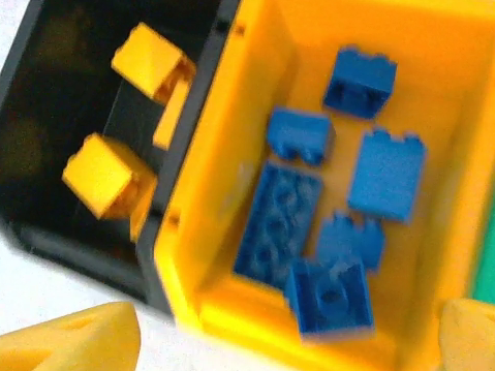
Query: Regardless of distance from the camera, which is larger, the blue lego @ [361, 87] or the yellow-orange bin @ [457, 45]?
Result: the yellow-orange bin
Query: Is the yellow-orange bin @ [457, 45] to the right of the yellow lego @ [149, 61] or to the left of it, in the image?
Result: right
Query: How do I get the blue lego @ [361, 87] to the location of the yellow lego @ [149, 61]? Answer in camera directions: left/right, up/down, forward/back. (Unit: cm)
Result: left by 12 cm, up by 2 cm, forward by 3 cm
